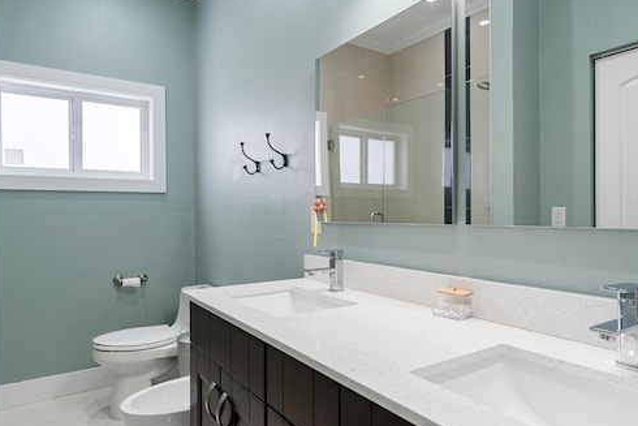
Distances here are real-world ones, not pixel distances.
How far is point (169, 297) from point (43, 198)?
1058 mm

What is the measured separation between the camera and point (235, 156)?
254cm

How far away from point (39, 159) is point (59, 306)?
38.6 inches

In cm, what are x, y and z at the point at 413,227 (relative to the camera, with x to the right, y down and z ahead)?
(31, 5, 136)

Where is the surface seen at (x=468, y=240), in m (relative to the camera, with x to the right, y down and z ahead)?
(0.43, 0.08, 1.18)

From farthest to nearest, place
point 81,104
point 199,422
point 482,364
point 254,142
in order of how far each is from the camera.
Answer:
point 81,104 → point 254,142 → point 199,422 → point 482,364

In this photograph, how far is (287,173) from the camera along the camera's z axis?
6.72 ft

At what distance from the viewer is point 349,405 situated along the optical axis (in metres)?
0.71

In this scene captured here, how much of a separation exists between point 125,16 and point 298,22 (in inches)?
65.2

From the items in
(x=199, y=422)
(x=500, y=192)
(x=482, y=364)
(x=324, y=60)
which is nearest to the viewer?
(x=482, y=364)

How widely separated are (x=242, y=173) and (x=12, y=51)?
161cm

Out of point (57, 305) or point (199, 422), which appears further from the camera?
point (57, 305)

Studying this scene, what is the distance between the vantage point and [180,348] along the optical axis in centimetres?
237

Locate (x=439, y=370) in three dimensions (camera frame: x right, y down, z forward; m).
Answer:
(0.22, 0.29, 0.76)

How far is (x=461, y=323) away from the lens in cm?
105

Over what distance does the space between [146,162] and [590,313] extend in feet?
9.62

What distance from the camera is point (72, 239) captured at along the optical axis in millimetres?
2705

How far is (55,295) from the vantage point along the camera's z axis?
2.64m

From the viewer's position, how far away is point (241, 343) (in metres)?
1.10

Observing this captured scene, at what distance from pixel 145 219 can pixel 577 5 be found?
9.14ft

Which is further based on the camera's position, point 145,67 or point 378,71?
point 145,67

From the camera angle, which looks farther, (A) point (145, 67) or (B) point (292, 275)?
(A) point (145, 67)

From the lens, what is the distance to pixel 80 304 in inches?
107
